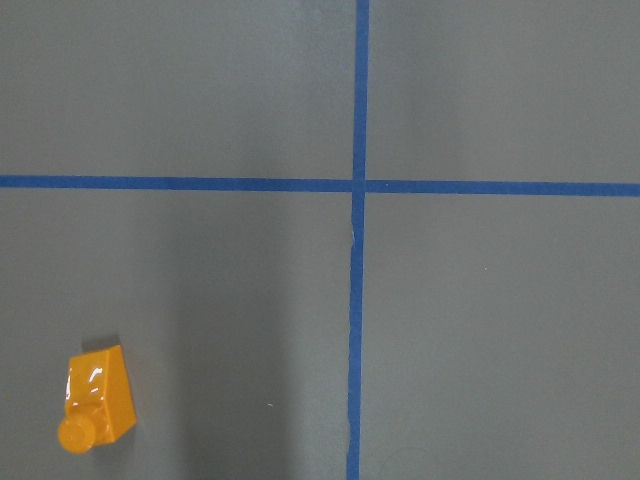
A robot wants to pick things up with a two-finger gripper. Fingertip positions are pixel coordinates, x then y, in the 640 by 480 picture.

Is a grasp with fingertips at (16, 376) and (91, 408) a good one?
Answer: No

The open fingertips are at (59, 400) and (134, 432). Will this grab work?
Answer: Yes

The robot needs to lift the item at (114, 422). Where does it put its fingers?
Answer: [[47, 406], [144, 392]]

